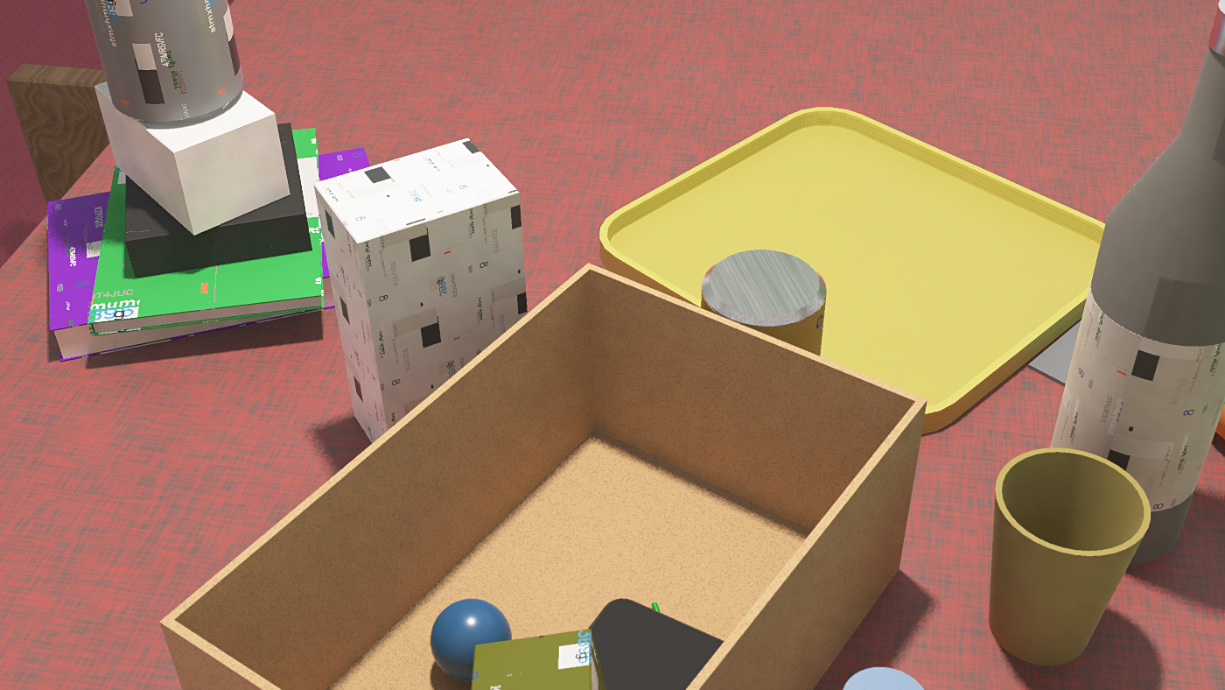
**Question:** is the tray at pixel (884,247) more distant from the lens than the cup at pixel (1049,579)
Reply YES or NO.
**Answer:** YES

**Question:** how much behind the ball at pixel (465,634) is the box at pixel (202,160)
I need it in inches. A rough figure will do.
**Answer:** 8 inches

**Question:** How far is point (458,127) from me, looking through this camera in inches? A rough figure will do.
**Answer:** 44 inches

**Question:** Between point (501,249) and point (92,108), which is nearer the lens?
**Answer:** point (501,249)

**Question:** What's the camera depth reading for point (962,585) in inches? A rough figure will do.
**Answer:** 29 inches

